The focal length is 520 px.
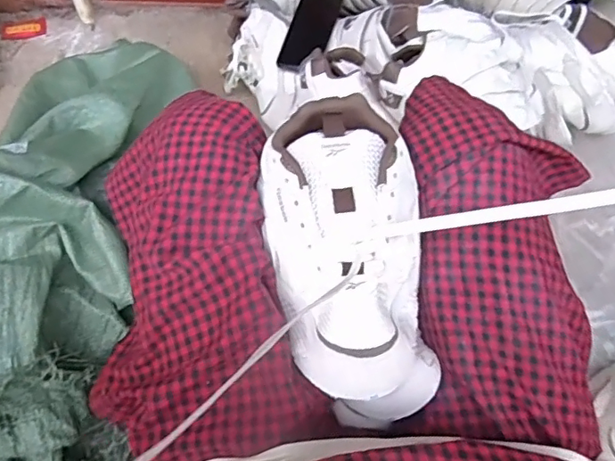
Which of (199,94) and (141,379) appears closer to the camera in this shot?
(141,379)

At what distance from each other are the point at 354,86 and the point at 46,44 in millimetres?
686

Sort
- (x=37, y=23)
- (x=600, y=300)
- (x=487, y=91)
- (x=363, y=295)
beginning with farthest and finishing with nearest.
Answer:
(x=37, y=23), (x=600, y=300), (x=487, y=91), (x=363, y=295)

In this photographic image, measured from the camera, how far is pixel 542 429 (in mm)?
375

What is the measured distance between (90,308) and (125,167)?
0.490ft

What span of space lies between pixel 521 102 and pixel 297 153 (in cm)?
44.3

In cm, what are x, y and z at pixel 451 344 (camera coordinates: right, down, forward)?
(10.2, 8.2, 39.2)

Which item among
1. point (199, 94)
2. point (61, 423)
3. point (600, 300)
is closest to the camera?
point (61, 423)

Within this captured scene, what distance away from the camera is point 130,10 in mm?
1021

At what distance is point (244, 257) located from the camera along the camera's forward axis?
376mm

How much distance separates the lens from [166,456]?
37.4cm

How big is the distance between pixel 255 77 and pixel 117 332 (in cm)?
52.2

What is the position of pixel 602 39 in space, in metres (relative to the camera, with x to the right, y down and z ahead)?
(0.507, -0.333, 0.936)

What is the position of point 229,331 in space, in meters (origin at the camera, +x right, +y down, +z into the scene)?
(-0.055, 0.069, 0.364)

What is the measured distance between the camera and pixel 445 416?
39.7 centimetres

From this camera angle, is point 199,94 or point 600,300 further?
point 600,300

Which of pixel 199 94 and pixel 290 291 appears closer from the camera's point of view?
pixel 290 291

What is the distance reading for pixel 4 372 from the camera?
1.439ft

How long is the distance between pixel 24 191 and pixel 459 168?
40.3 cm

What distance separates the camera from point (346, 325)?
0.36 meters

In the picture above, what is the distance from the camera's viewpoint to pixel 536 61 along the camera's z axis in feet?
2.69

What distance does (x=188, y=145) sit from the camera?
403 mm

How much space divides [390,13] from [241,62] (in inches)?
10.13
